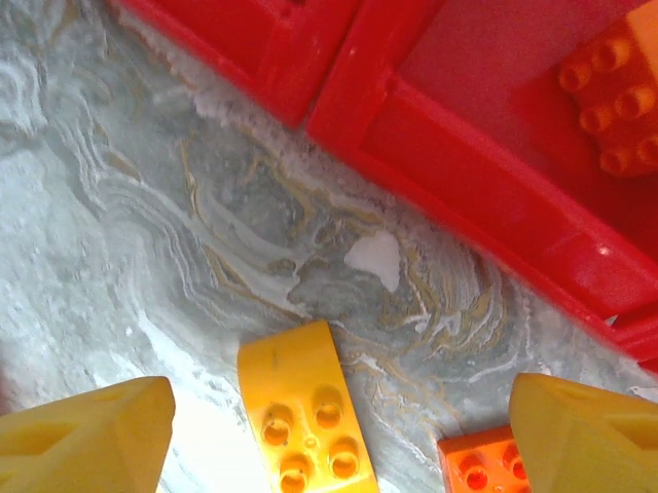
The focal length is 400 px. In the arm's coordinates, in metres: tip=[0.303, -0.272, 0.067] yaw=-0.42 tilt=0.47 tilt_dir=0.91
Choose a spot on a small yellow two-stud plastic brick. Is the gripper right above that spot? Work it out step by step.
Small yellow two-stud plastic brick: pixel (295, 395)
Going straight down, the gripper lands at: (327, 361)
Gap right in the picture ≈ -0.009 m
Gap up in the picture ≈ -0.011 m
Picture right, in the arm's axes = (cos(yaw), sin(yaw)) = (cos(-0.42), sin(-0.42)) = (0.913, -0.408)
Picture up, in the arm's axes = (-sin(yaw), cos(yaw)) = (0.408, 0.913)
Move = gap right × picture right + gap up × picture up = -0.009 × (0.913, -0.408) + (-0.011) × (0.408, 0.913) = (-0.013, -0.006) m
Goal = tip + move = (0.303, -0.272) + (-0.013, -0.006) = (0.290, -0.278) m
Length of the move = √((-0.013)² + (-0.006)²) = 0.014 m
Lined up (within 0.02 m)? 0.014 < 0.02, so yes
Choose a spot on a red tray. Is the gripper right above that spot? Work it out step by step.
Red tray: pixel (489, 156)
Going straight down, the gripper lands at: (327, 361)
Gap right in the picture ≈ 0.035 m
Gap up in the picture ≈ 0.056 m
Picture right, in the arm's axes = (cos(yaw), sin(yaw)) = (cos(-0.42), sin(-0.42)) = (0.913, -0.408)
Picture up, in the arm's axes = (-sin(yaw), cos(yaw)) = (0.408, 0.913)
Move = gap right × picture right + gap up × picture up = 0.035 × (0.913, -0.408) + 0.056 × (0.408, 0.913) = (0.055, 0.037) m
Goal = tip + move = (0.303, -0.272) + (0.055, 0.037) = (0.358, -0.235) m
Length of the move = √(0.055² + 0.037²) = 0.066 m
Lined up (within 0.02 m)? 0.066 ≥ 0.02, so no
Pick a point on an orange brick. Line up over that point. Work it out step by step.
Orange brick: pixel (609, 74)
Going straight down, the gripper lands at: (327, 361)
Gap right in the picture ≈ 0.084 m
Gap up in the picture ≈ 0.087 m
Picture right, in the arm's axes = (cos(yaw), sin(yaw)) = (cos(-0.42), sin(-0.42)) = (0.913, -0.408)
Picture up, in the arm's axes = (-sin(yaw), cos(yaw)) = (0.408, 0.913)
Move = gap right × picture right + gap up × picture up = 0.084 × (0.913, -0.408) + 0.087 × (0.408, 0.913) = (0.112, 0.045) m
Goal = tip + move = (0.303, -0.272) + (0.112, 0.045) = (0.415, -0.227) m
Length of the move = √(0.112² + 0.045²) = 0.121 m
Lined up before moving (within 0.02 m)? 0.121 ≥ 0.02, so no
